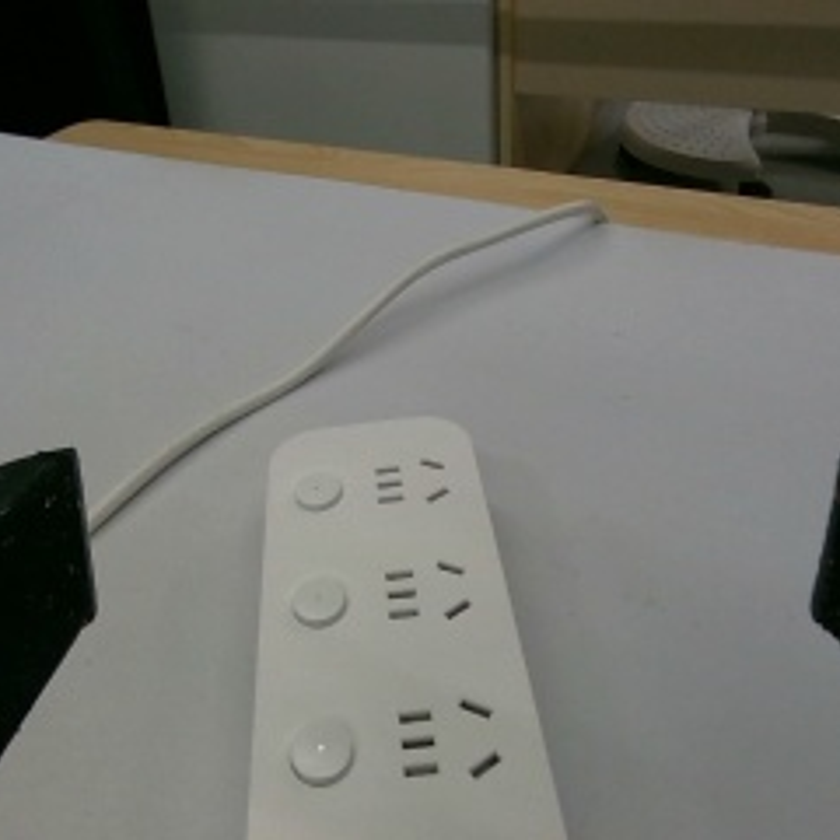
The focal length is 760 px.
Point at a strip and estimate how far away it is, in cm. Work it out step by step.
Position in the image: (404, 645)
Edge pixels: (260, 628), (516, 628)
Size in pixels = 516 − 260 = 256 px
Actual size ≈ 6.6 cm
Distance = focal length × actual size ÷ size in pixels = 760 × 6.6 ÷ 256 = 19.6 cm
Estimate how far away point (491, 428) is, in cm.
29.7
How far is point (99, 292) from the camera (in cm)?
41.5
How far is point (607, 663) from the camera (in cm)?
21.5
